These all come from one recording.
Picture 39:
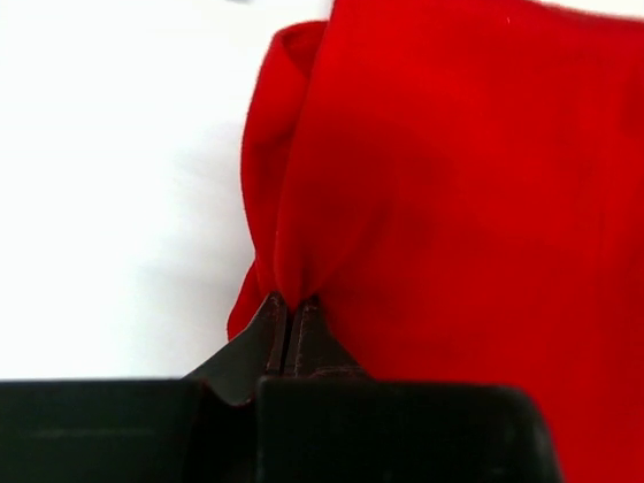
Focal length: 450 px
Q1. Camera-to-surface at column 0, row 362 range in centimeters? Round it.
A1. 22 cm.

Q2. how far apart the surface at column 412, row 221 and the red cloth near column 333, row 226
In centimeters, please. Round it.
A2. 3 cm.

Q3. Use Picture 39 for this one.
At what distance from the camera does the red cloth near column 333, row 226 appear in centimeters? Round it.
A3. 17 cm.

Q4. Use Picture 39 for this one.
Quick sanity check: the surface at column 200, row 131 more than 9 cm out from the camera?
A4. Yes.

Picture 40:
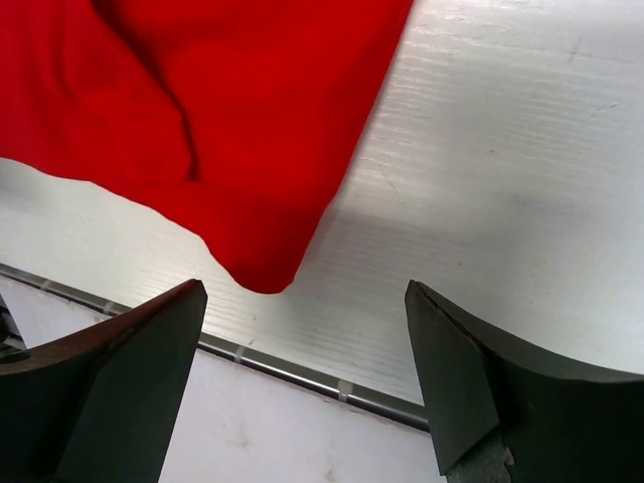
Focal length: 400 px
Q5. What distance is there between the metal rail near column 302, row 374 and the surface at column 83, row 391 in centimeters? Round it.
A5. 16 cm.

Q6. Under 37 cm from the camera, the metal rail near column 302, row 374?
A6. Yes.

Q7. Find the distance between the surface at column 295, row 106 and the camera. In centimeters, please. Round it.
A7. 14 cm.

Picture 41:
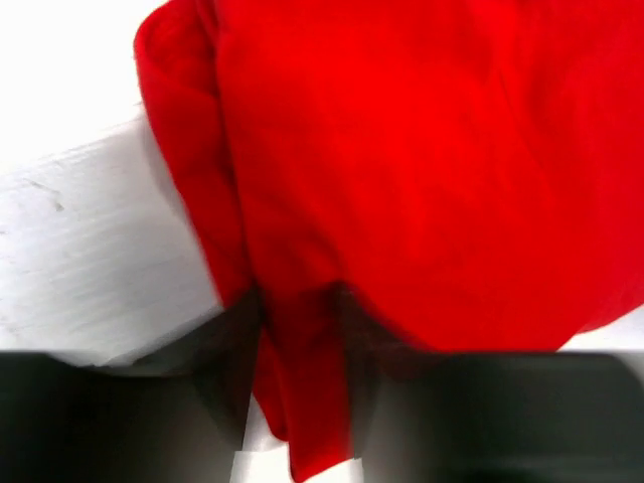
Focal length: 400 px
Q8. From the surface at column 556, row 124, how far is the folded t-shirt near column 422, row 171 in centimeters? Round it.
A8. 7 cm.

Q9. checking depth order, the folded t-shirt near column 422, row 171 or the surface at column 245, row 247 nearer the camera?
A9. The surface at column 245, row 247.

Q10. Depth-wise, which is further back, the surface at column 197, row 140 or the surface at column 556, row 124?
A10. The surface at column 556, row 124.

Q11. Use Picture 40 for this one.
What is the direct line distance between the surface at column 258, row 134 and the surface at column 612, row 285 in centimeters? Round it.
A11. 14 cm.

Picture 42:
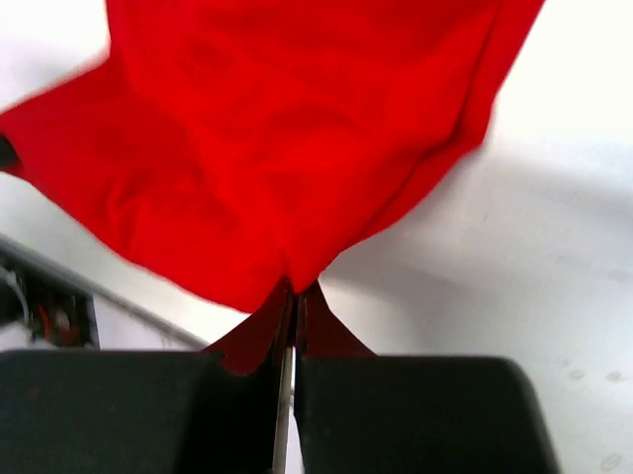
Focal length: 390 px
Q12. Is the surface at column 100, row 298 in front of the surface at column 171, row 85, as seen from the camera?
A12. No.

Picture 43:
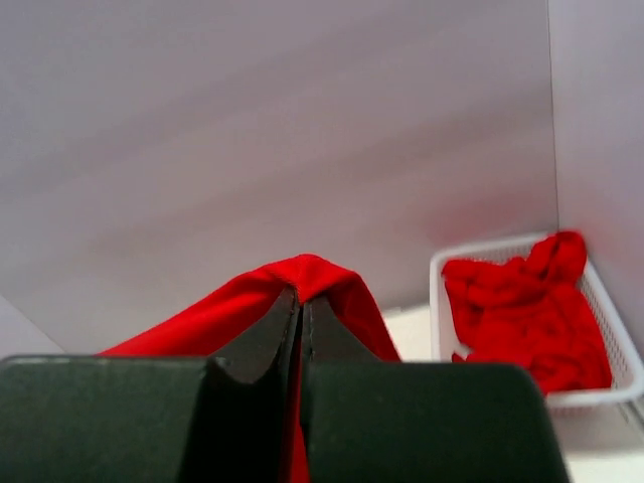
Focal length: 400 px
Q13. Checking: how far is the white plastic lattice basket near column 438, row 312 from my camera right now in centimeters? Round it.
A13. 70 cm.

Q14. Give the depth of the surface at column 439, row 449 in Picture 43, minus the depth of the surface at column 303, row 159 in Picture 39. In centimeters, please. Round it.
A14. -14 cm.

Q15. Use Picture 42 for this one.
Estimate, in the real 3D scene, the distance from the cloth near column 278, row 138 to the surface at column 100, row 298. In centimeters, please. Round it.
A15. 27 cm.

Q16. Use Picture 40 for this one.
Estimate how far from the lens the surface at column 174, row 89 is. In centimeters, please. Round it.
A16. 15 cm.

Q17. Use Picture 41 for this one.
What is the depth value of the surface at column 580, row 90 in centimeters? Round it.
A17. 18 cm.

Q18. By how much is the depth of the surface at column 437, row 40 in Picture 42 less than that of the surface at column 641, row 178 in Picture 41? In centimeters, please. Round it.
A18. 4 cm.

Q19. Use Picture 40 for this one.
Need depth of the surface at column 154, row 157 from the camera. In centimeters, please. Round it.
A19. 17 cm.

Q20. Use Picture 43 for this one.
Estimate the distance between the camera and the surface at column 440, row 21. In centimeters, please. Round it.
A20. 57 cm.

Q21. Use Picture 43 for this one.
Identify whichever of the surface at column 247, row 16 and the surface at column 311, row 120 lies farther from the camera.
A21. The surface at column 311, row 120.

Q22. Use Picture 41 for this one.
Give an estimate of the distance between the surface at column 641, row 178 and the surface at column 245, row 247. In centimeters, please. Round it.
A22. 21 cm.

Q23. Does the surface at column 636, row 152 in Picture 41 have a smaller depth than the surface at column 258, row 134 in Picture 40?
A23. No.

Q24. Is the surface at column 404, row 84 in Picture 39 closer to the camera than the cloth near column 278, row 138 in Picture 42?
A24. Yes.

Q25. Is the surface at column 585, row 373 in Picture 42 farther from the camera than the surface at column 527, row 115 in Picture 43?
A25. No.

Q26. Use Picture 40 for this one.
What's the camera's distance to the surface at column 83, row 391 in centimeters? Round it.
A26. 7 cm.

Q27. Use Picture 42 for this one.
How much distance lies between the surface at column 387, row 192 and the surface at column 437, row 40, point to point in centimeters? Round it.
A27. 7 cm.

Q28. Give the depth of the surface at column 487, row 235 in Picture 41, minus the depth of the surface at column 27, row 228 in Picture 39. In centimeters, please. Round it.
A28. -3 cm.

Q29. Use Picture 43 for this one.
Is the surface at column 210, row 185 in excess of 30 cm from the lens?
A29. Yes.

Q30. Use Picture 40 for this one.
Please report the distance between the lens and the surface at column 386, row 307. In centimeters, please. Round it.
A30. 18 cm.

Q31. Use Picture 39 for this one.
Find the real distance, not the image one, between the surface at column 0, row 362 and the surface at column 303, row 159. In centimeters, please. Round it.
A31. 18 cm.

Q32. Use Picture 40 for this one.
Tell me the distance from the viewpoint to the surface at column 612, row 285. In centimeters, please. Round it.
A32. 14 cm.

